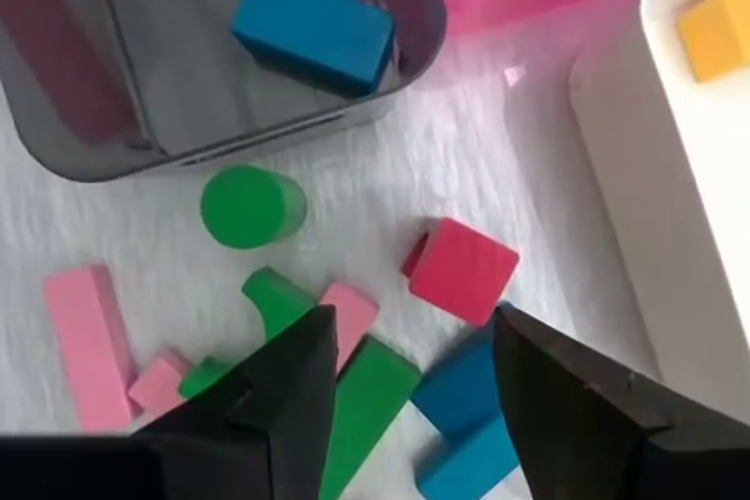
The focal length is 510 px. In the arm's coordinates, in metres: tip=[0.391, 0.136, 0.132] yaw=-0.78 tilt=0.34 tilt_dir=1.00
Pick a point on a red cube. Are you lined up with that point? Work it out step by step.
Red cube: pixel (464, 268)
Spot straight below the gripper: (415, 287)
Gap right in the image ~ 0.016 m
Gap up in the image ~ 0.006 m
Image right, in the arm's axes = (cos(yaw), sin(yaw)) = (cos(-0.78), sin(-0.78)) = (0.711, -0.703)
Image up, in the arm's axes = (-sin(yaw), cos(yaw)) = (0.703, 0.711)
Move = gap right * image right + gap up * image up = 0.016 * (0.711, -0.703) + 0.006 * (0.703, 0.711) = (0.016, -0.007) m
New position = tip + move = (0.391, 0.136) + (0.016, -0.007) = (0.407, 0.129) m
Length of the move = sqrt(0.016**2 + (-0.007)**2) = 0.017 m
Lined up (within 0.02 m)? 0.017 < 0.02, so yes
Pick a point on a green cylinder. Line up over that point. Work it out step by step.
Green cylinder: pixel (251, 205)
Spot straight below the gripper: (415, 287)
Gap right in the image ~ -0.057 m
Gap up in the image ~ 0.028 m
Image right, in the arm's axes = (cos(yaw), sin(yaw)) = (cos(-0.78), sin(-0.78)) = (0.711, -0.703)
Image up, in the arm's axes = (-sin(yaw), cos(yaw)) = (0.703, 0.711)
Move = gap right * image right + gap up * image up = -0.057 * (0.711, -0.703) + 0.028 * (0.703, 0.711) = (-0.021, 0.060) m
New position = tip + move = (0.391, 0.136) + (-0.021, 0.060) = (0.370, 0.196) m
Length of the move = sqrt((-0.021)**2 + 0.060**2) = 0.064 m
Lined up to begin with (within 0.02 m)? 0.064 >= 0.02, so no
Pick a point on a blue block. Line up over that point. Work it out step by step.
Blue block: pixel (314, 27)
Spot straight below the gripper: (415, 287)
Gap right in the image ~ -0.040 m
Gap up in the image ~ 0.101 m
Image right, in the arm's axes = (cos(yaw), sin(yaw)) = (cos(-0.78), sin(-0.78)) = (0.711, -0.703)
Image up, in the arm's axes = (-sin(yaw), cos(yaw)) = (0.703, 0.711)
Move = gap right * image right + gap up * image up = -0.040 * (0.711, -0.703) + 0.101 * (0.703, 0.711) = (0.043, 0.100) m
New position = tip + move = (0.391, 0.136) + (0.043, 0.100) = (0.434, 0.236) m
Length of the move = sqrt(0.043**2 + 0.100**2) = 0.109 m
Lined up to begin with (within 0.02 m)? 0.109 >= 0.02, so no
